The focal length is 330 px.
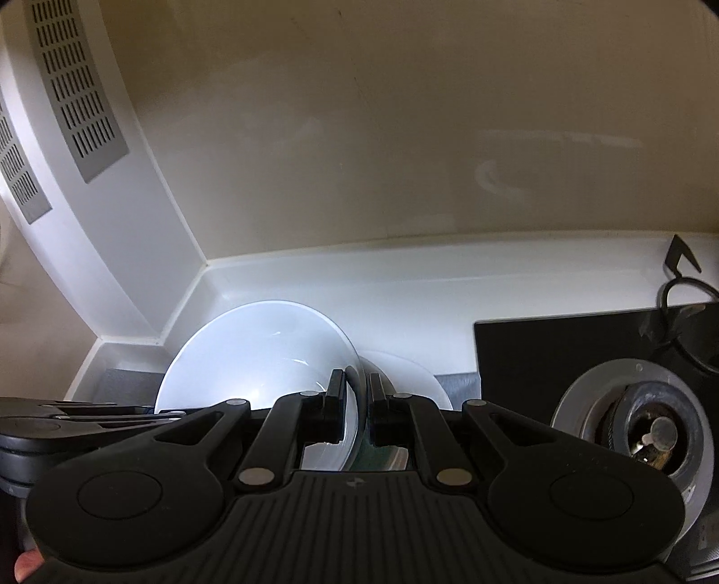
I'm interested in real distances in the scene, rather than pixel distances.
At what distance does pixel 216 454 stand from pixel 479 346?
31.8cm

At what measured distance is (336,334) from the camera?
0.152 metres

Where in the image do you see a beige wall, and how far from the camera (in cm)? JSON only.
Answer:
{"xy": [359, 134], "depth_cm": 32.0}

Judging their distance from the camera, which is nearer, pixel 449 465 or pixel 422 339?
pixel 449 465

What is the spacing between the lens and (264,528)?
43 millimetres

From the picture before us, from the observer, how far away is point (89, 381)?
364 mm

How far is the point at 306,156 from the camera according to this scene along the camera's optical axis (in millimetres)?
343

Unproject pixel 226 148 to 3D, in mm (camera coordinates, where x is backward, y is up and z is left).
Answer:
(-339, 179, 152)

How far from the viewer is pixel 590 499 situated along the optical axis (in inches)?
1.68

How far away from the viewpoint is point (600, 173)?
0.297 m

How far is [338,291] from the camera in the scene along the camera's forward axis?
44.8 centimetres

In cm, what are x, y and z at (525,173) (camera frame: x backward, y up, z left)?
(-32.1, 14.5, -18.6)

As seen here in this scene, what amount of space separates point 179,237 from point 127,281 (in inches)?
4.42

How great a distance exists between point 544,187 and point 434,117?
15.0 centimetres

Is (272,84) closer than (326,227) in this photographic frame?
Yes

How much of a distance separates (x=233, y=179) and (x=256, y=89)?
11.8cm

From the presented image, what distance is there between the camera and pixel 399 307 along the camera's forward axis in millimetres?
407

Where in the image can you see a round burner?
(638,431)

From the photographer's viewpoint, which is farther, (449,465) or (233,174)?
(233,174)
